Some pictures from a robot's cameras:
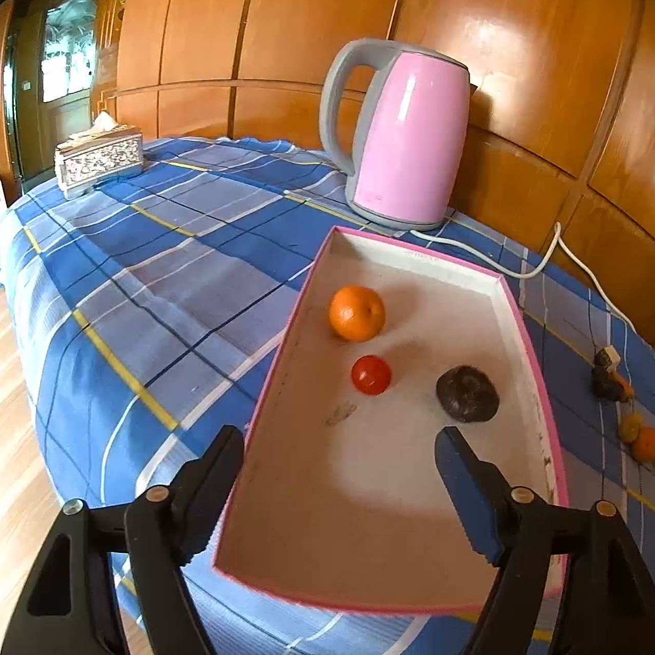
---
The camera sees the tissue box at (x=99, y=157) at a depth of 35.5cm.
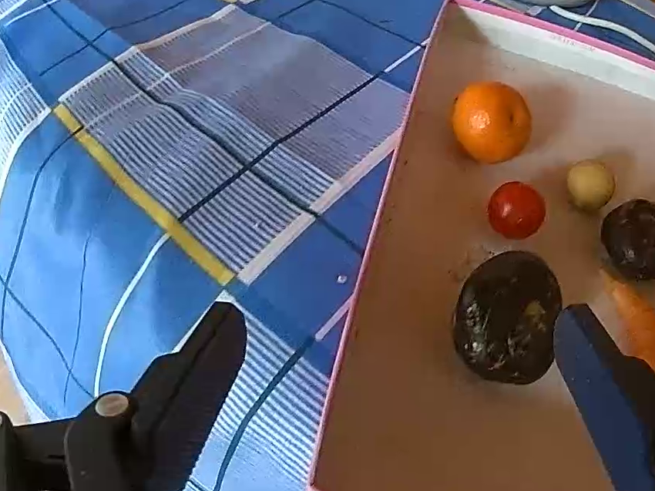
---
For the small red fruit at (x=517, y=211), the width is 2.6cm.
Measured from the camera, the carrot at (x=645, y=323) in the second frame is 17.5cm away.
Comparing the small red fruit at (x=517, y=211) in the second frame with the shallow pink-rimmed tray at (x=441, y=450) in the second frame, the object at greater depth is the small red fruit.
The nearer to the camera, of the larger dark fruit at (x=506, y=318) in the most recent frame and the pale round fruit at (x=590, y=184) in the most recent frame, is the larger dark fruit.
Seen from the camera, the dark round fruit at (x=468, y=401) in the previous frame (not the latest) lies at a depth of 18.8cm.
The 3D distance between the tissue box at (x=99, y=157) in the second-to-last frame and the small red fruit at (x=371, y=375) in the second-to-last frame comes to 57.3cm.
